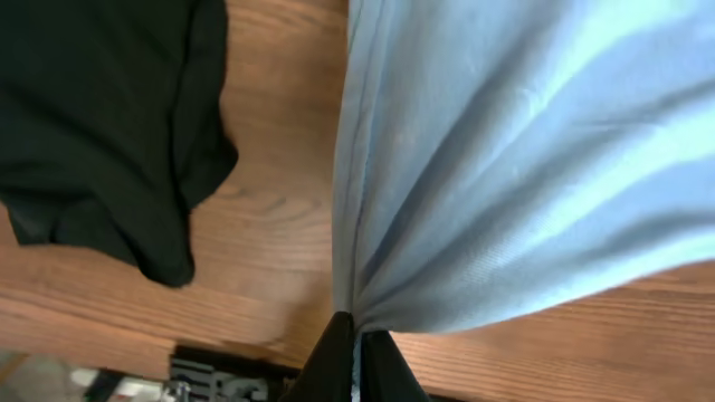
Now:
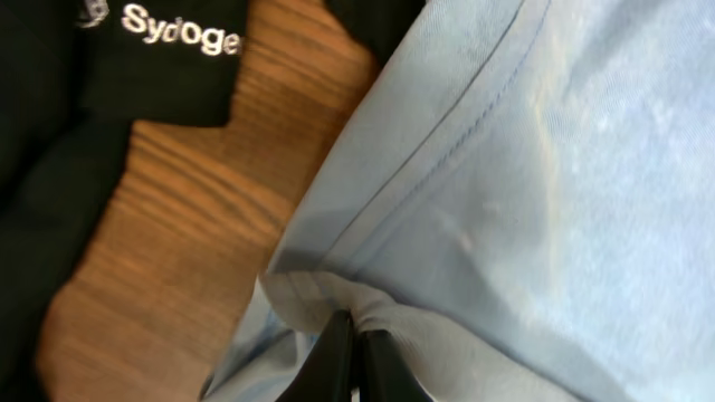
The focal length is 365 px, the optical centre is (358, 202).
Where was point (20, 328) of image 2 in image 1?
[213, 109]
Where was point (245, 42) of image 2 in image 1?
out of view
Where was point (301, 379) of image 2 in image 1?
on the gripper
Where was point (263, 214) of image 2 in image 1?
[303, 19]
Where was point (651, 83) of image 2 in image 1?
out of view
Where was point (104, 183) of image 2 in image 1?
[222, 26]
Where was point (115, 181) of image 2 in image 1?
[226, 24]
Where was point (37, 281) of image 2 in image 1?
[212, 83]
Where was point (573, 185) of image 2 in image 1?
out of view
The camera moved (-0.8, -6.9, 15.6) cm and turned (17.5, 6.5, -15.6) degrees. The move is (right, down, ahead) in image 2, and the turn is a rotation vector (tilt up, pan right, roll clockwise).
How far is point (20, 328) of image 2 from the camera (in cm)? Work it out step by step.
In image 1: (213, 109)
Lens distortion: small
Without the rotation = (213, 109) rotated by (-17.5, -6.5, 15.6) degrees = (187, 178)
Parallax in x = 187 - 20 = 167 px
Pixels from centre = 187 - 358 = -171 px
Depth = (focal length * move right - pixels from centre * move ahead) / parallax = (365 * (-0.8) - (-171) * 15.6) / 167 = (-292 - (-2667.6)) / 167 = 2375.6 / 167 = 14.2 cm
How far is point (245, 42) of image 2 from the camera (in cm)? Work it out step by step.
In image 1: out of view, so can't triangulate
Estimated depth ~ 14.7 cm
